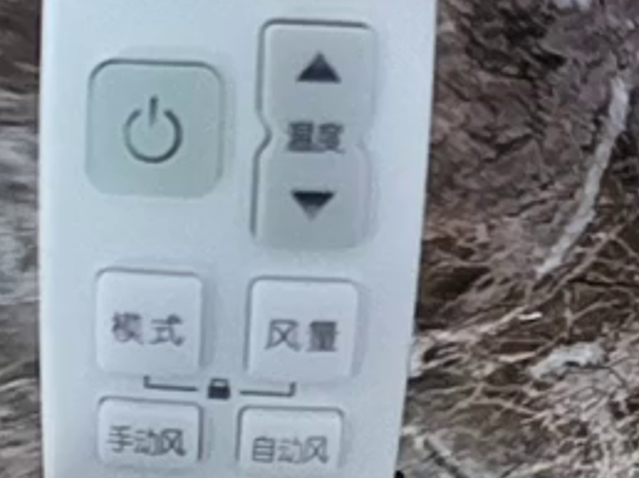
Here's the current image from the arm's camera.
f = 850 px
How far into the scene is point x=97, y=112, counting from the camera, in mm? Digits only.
81
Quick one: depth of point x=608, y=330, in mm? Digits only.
165
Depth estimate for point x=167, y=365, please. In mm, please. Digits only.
90
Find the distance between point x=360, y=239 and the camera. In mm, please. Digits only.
90
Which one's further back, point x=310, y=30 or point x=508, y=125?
point x=508, y=125
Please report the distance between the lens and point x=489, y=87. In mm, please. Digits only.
161
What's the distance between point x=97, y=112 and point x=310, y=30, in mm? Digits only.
23
